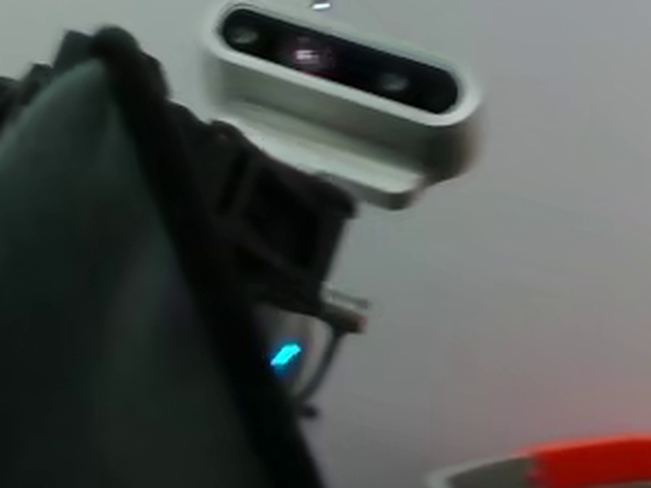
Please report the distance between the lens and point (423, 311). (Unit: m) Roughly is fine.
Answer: ~0.77 m
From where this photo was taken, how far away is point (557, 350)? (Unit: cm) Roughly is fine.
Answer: ~78 cm
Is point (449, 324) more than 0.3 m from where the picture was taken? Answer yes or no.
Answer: Yes
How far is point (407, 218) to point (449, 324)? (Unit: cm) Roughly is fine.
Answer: ~6 cm
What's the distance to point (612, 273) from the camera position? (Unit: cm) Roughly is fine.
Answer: ~79 cm
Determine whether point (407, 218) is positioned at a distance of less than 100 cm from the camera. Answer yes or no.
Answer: Yes
